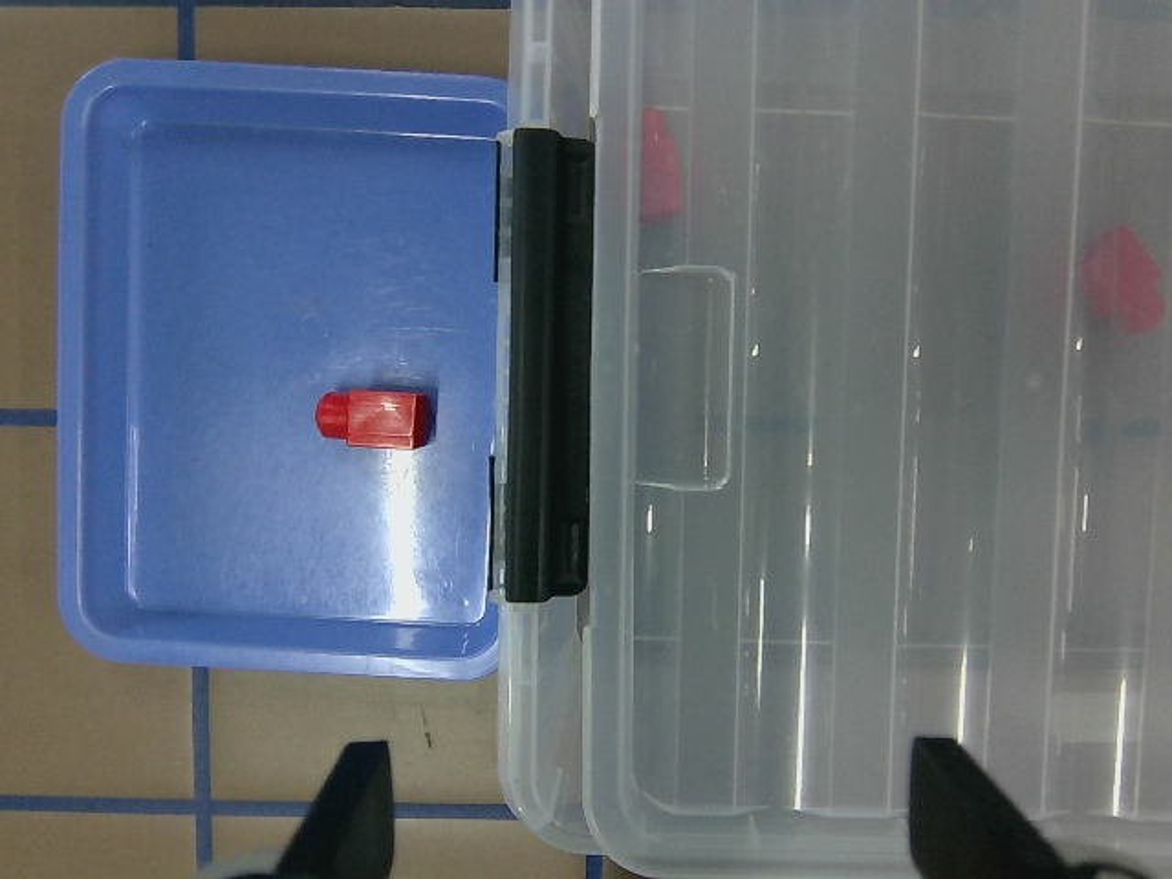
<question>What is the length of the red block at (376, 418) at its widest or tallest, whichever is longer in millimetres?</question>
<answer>63 millimetres</answer>
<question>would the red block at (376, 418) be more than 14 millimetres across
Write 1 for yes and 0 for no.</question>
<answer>1</answer>
